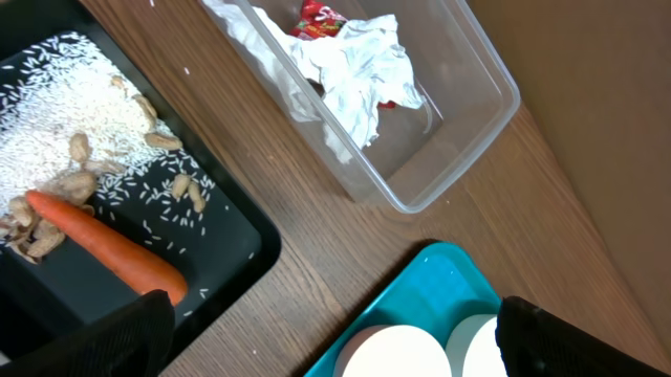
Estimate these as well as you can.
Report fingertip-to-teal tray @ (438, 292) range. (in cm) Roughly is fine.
approx. 33 centimeters

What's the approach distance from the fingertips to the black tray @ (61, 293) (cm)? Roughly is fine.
approx. 13 centimeters

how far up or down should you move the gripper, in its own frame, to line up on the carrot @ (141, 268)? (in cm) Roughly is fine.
10 centimeters down

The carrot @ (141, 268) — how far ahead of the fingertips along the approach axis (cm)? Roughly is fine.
approx. 14 centimeters

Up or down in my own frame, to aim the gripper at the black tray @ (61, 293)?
down

